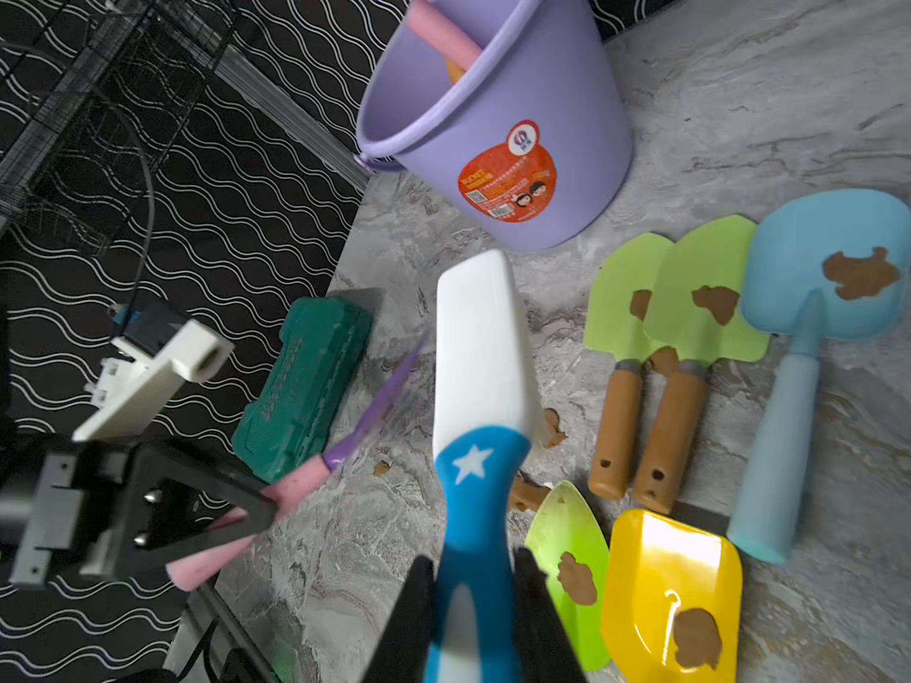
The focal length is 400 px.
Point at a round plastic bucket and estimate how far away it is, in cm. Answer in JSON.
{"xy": [519, 140], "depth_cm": 28.6}
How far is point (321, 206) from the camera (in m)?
0.79
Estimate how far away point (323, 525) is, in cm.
46.9
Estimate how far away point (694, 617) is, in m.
0.21
